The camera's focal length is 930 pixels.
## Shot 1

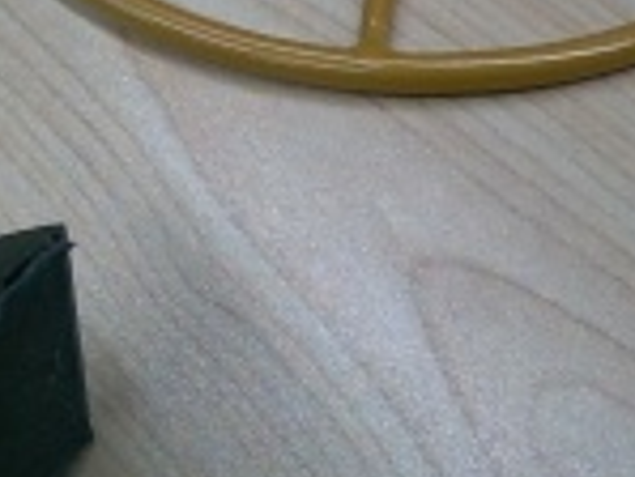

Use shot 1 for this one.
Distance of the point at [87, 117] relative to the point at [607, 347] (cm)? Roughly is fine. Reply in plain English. Approximately 7 cm.
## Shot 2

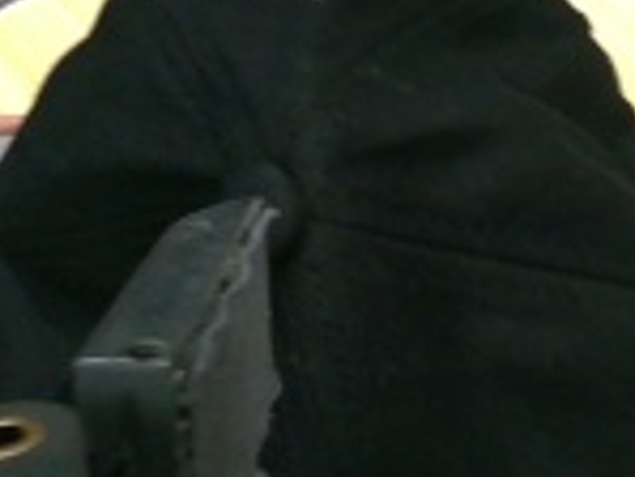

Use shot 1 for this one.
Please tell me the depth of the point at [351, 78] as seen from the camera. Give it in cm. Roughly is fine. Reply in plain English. Approximately 12 cm.
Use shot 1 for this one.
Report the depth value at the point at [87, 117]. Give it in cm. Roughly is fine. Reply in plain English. It's about 12 cm away.
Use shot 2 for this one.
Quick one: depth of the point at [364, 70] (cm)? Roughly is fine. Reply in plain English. The camera is 16 cm from the point at [364, 70].
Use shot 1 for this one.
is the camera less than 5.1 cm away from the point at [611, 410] Nope.
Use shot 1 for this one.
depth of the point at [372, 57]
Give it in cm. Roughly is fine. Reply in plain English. It's roughly 11 cm from the lens.
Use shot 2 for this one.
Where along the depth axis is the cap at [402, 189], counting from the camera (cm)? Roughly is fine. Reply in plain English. Roughly 15 cm from the viewpoint.
